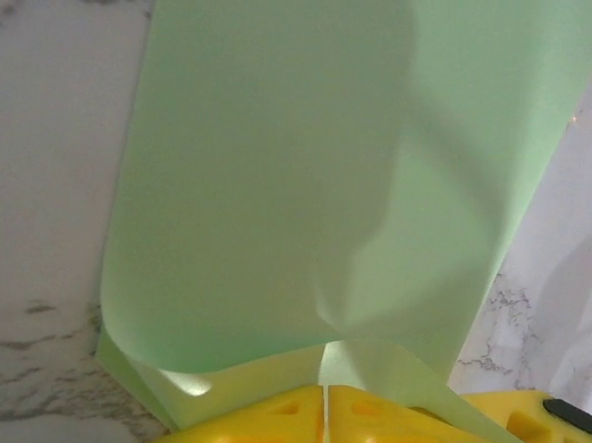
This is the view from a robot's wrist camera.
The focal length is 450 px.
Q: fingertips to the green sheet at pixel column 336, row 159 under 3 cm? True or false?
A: false
